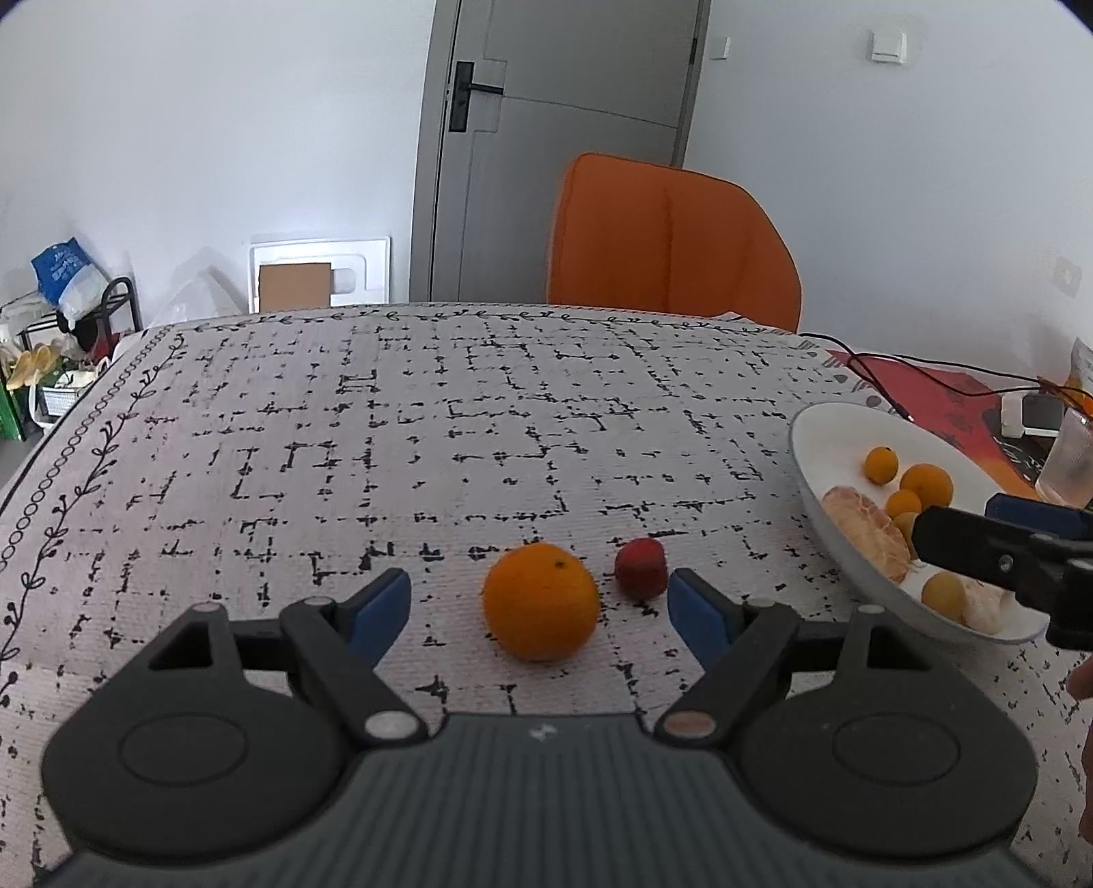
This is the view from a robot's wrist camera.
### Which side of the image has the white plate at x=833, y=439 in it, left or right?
Right

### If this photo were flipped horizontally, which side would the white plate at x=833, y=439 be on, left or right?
Left

